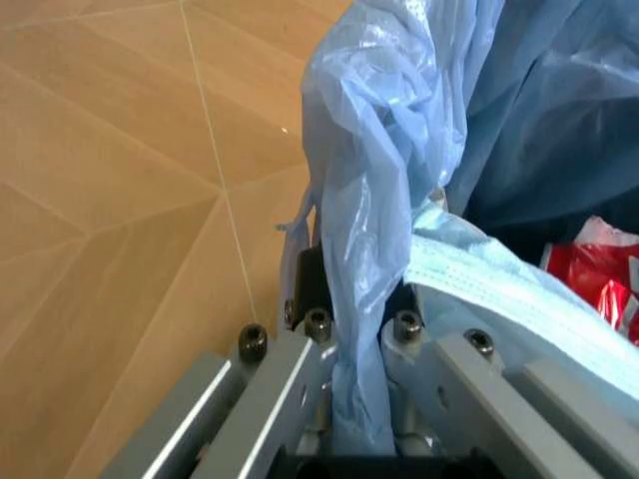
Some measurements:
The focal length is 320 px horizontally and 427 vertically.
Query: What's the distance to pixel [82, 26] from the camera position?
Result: About 64.0 cm
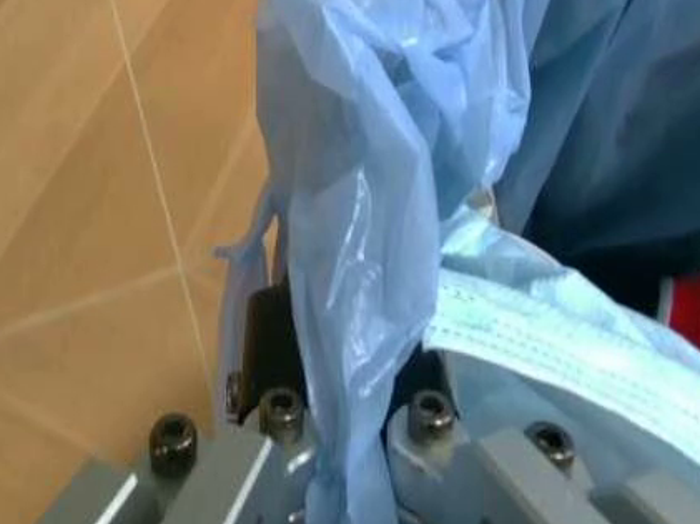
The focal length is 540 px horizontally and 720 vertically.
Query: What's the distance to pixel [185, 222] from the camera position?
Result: About 50.7 cm
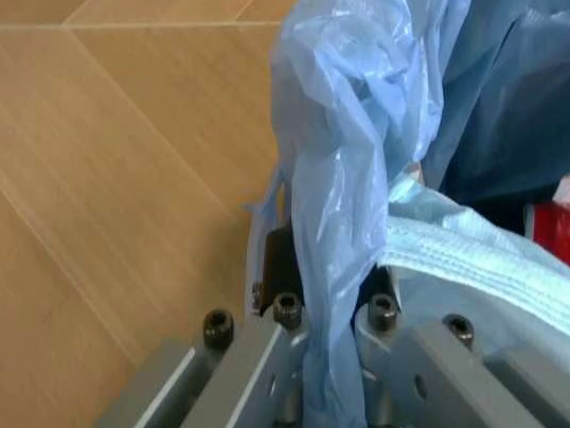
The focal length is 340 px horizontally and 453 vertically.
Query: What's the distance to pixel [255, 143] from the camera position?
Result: About 40.0 cm
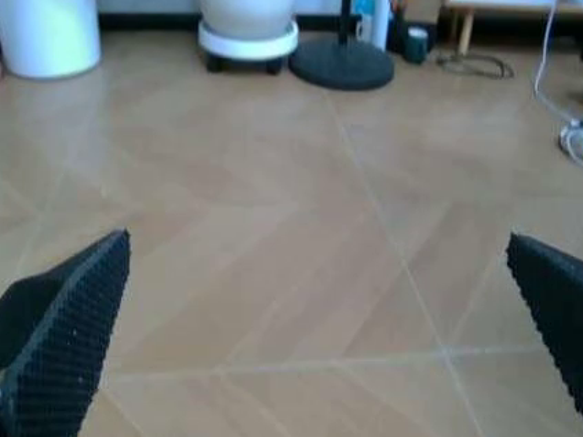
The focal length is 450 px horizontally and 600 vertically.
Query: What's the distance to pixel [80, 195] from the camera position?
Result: About 107.5 cm
